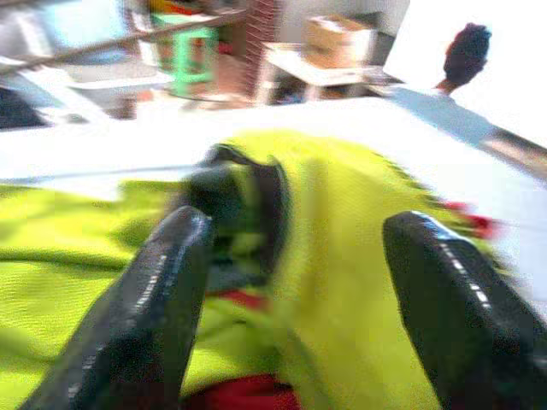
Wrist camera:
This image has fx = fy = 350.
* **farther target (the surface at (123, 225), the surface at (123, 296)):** the surface at (123, 225)
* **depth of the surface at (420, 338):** 0.08m
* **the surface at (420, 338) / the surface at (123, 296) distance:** 0.07m
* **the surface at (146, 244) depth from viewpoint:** 0.07m
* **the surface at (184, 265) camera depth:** 0.07m
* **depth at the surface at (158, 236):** 0.08m
